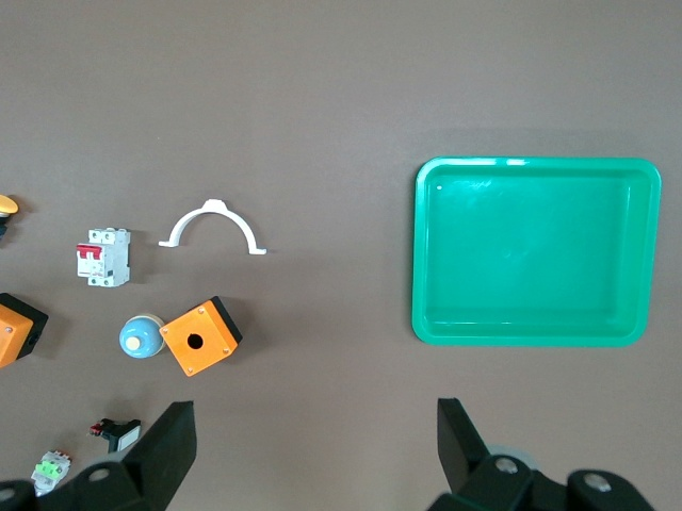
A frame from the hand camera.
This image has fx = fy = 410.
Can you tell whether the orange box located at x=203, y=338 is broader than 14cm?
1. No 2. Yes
1
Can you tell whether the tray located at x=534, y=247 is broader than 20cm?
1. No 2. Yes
2
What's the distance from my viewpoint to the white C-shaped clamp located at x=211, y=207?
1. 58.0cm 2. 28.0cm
1
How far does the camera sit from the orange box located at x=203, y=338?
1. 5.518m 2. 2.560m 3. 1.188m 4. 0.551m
4
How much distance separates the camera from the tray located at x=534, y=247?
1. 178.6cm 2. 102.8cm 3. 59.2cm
3
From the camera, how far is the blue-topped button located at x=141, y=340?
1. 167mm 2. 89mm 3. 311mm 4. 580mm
4
